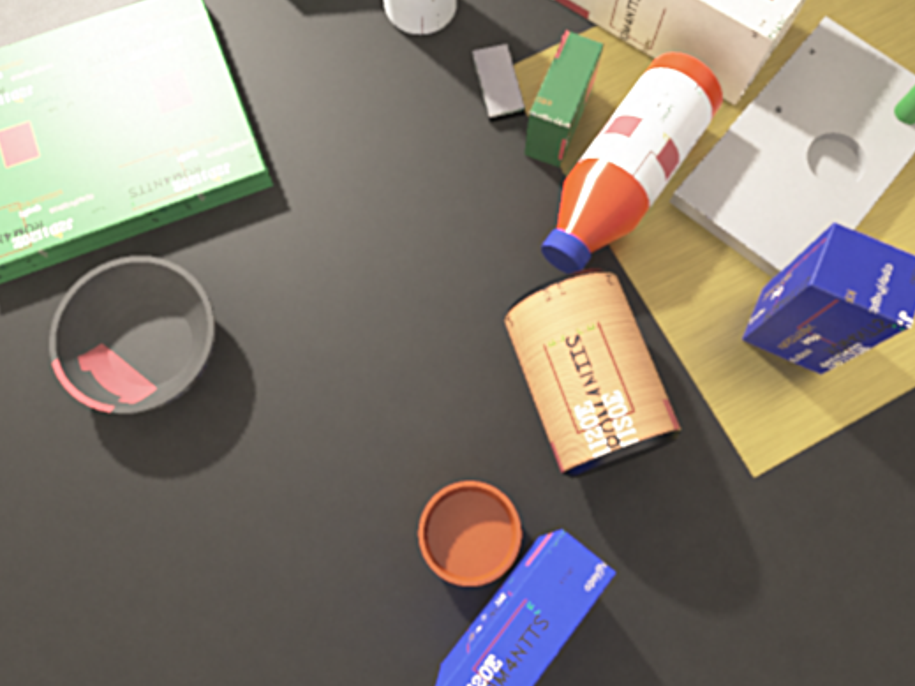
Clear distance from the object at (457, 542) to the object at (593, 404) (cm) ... 3.6
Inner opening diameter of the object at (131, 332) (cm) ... 9.5
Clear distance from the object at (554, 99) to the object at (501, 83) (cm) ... 1.1
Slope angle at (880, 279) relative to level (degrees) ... 0
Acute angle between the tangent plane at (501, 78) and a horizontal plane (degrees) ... 0
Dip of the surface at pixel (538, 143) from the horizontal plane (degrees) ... 90
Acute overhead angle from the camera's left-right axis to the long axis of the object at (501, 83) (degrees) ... 77
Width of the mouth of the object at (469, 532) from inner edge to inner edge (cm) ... 5.6
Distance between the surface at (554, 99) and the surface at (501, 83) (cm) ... 6.8
